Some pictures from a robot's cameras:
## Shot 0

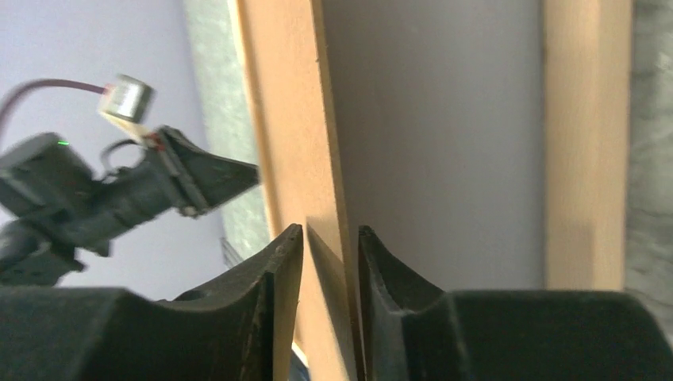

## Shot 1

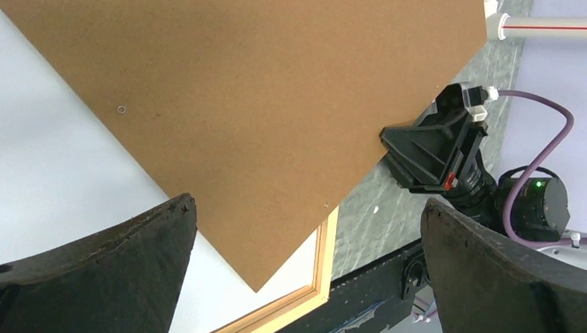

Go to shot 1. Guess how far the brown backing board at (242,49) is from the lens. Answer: It's about 10 in away.
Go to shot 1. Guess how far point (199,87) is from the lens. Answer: Roughly 10 in.
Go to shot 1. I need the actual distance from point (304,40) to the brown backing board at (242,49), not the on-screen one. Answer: About 2 in.
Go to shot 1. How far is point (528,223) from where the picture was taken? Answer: 15 in.
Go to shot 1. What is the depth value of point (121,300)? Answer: I'd say 4 in.
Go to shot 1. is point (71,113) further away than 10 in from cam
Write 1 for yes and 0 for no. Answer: 0
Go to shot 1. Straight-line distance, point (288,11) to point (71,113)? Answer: Around 6 in.
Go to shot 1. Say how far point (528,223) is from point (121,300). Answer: About 16 in.
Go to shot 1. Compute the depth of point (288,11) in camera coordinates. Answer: Roughly 11 in from the viewpoint.
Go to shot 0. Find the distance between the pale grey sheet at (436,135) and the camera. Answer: I'd estimate 7 in.
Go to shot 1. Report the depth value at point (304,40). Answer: That's 11 in.
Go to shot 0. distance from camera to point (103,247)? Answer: Point (103,247) sits about 14 in away.
